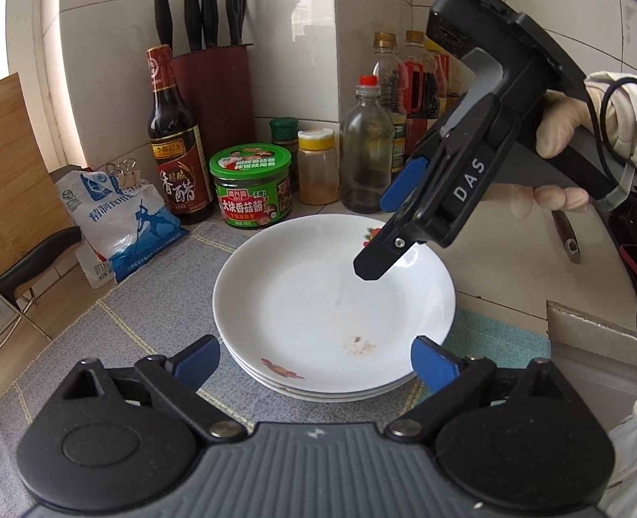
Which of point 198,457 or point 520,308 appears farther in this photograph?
point 520,308

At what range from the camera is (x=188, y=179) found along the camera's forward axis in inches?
14.02

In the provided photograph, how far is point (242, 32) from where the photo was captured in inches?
13.57

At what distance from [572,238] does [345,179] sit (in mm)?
328

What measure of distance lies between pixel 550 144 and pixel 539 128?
12 millimetres

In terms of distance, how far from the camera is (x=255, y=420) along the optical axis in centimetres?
18.5

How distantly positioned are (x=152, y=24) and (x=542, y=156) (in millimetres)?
510

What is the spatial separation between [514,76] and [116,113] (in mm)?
455

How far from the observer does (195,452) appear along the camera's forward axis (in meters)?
0.047

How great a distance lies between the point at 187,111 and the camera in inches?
12.80

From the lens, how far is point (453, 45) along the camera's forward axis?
0.147m

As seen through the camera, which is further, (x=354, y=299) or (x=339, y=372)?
(x=354, y=299)

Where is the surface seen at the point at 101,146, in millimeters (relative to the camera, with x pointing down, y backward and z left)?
(-159, -327, 300)

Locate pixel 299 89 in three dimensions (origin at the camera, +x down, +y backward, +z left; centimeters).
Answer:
(-24.0, -38.8, 2.6)

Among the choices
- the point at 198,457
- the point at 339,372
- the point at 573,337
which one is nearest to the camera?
the point at 198,457

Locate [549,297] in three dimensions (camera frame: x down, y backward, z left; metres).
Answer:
(0.040, -0.260, -0.249)

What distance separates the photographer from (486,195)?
0.437m

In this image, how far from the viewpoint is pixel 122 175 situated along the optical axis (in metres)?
0.318

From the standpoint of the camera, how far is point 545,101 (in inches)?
5.02

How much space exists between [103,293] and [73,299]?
4.9 centimetres

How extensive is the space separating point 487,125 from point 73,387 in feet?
0.601

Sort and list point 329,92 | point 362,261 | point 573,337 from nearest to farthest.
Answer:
point 362,261 < point 573,337 < point 329,92

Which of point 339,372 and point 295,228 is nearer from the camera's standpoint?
point 339,372
